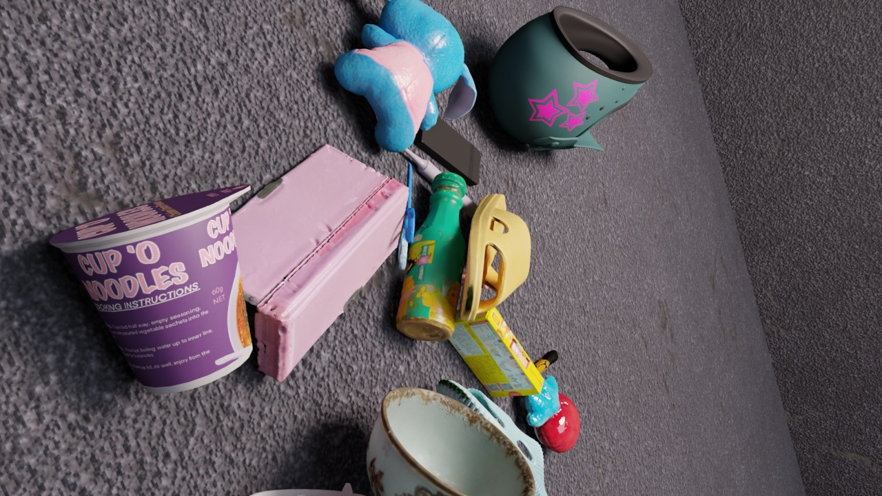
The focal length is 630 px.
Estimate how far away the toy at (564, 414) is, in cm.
92.8
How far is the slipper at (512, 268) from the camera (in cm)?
79.6
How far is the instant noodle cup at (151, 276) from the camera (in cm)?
46.6
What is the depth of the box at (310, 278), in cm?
62.1
